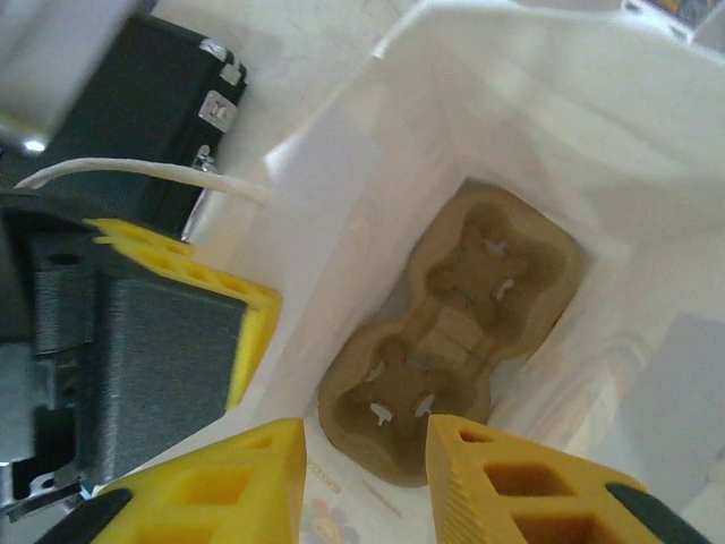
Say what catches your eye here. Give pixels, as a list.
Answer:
- brown cup carrier [453,341]

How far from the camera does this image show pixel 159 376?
106 millimetres

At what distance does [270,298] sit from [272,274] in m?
0.019

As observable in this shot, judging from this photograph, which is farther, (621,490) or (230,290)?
(230,290)

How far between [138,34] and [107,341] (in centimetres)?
41.3

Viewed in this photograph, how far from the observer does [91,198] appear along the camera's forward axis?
1.295ft

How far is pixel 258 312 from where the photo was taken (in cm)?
12.2

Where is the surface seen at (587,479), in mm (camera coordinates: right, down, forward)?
(33, 30, 64)

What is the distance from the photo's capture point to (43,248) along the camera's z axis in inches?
3.67

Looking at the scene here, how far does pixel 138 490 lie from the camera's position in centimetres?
6.4

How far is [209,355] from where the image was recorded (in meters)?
0.114

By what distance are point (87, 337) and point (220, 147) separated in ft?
1.279

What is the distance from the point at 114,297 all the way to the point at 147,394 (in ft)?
0.092

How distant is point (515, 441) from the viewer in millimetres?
76

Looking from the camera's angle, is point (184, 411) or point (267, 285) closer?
point (184, 411)

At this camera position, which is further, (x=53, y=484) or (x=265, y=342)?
(x=265, y=342)

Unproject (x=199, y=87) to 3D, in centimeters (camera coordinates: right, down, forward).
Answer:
(-13.6, -16.1, 38.4)

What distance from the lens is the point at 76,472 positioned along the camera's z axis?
4.30 inches
